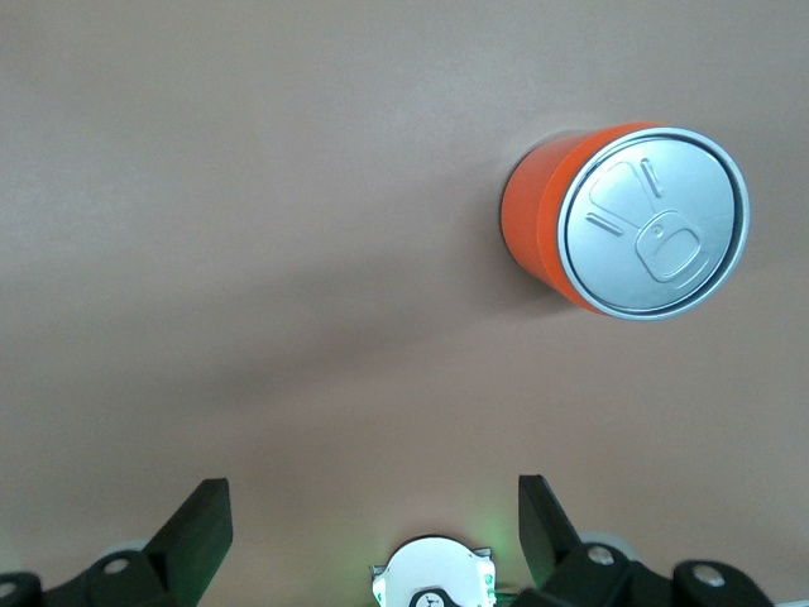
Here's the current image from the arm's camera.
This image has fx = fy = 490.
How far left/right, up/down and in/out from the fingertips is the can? right: 19.9 cm, then up: 10.6 cm, then forward: 26.0 cm
